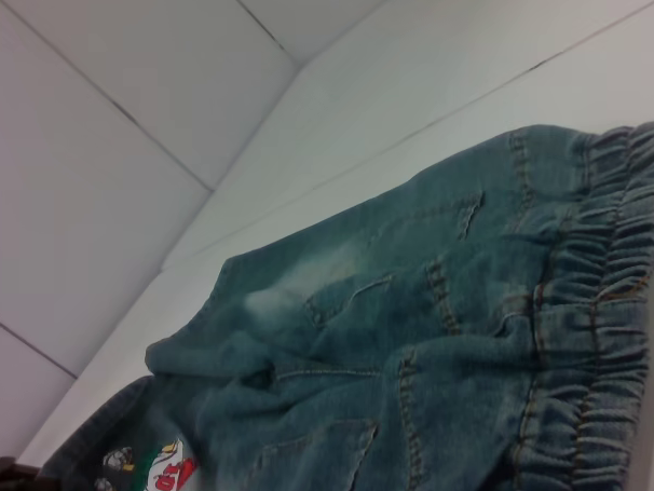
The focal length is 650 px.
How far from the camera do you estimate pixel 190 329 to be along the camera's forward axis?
67.0 cm

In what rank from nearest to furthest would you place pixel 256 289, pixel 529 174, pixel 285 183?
pixel 529 174
pixel 256 289
pixel 285 183

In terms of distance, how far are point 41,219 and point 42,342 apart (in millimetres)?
178

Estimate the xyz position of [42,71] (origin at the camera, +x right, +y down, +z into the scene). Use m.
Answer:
(-0.434, -0.266, 1.013)

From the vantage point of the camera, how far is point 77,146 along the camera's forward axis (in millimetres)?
1022

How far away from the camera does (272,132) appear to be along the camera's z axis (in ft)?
3.763

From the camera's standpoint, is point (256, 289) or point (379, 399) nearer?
point (379, 399)

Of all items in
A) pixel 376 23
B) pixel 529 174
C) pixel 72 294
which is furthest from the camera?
pixel 376 23

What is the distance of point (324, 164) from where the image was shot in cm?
77.3

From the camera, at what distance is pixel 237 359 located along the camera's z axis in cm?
49.2

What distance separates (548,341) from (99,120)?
0.942m

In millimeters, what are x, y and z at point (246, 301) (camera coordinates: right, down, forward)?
(-73, 51, 595)

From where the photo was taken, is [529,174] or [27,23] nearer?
[529,174]

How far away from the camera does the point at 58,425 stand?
0.831 m

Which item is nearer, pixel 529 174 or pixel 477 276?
pixel 477 276

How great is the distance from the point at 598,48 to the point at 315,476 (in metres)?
0.350

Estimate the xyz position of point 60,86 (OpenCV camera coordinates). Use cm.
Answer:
(-41.1, -24.6, 102.7)

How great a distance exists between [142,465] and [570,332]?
0.383 meters

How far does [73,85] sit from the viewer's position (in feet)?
3.413

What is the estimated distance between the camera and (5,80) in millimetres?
976

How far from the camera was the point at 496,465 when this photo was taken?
248 mm

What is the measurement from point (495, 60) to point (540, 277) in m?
0.369

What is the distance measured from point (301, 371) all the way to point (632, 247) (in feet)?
0.696
